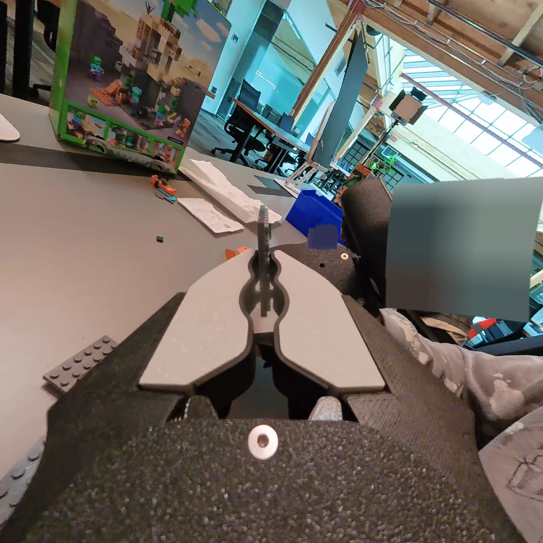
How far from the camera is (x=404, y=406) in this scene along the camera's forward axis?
0.060 m

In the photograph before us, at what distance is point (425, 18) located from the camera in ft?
12.777

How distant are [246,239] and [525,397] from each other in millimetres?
431

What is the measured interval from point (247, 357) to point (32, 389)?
0.562ft

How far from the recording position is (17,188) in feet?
0.847

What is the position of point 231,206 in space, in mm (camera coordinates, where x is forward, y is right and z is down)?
(514, -83, -134)

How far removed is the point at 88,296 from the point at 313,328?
222mm

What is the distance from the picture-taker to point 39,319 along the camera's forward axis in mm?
182

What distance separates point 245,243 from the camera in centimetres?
46.7

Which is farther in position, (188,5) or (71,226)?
(188,5)

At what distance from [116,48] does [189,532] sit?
1.639 feet

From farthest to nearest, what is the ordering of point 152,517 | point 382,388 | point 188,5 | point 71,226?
point 188,5 → point 71,226 → point 382,388 → point 152,517

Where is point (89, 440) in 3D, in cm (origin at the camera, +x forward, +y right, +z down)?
(5.2, -3.8, 3.5)

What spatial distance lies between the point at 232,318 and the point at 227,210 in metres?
0.479

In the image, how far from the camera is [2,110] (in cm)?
34.0

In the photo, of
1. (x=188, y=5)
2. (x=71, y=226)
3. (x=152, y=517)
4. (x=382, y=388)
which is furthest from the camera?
(x=188, y=5)

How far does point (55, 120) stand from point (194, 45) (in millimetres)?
239

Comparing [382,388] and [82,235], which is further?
[82,235]

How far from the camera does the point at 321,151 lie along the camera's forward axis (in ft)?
3.464

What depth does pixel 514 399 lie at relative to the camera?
10.66 inches

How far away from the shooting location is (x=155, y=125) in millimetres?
426

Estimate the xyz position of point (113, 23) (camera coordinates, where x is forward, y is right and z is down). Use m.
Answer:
(0.320, -0.207, -0.325)

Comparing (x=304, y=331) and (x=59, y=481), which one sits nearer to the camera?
(x=59, y=481)
